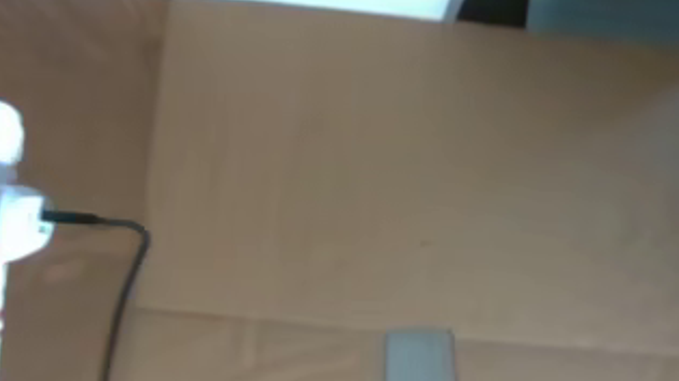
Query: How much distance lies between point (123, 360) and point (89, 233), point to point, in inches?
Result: 8.8 in
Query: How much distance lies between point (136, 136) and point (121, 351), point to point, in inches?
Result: 10.6 in
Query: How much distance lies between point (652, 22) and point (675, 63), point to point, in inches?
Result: 2.9 in
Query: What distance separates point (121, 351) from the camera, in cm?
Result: 90.4 cm
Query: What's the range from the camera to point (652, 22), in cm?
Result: 90.6 cm
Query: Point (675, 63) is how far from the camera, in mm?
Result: 868 mm
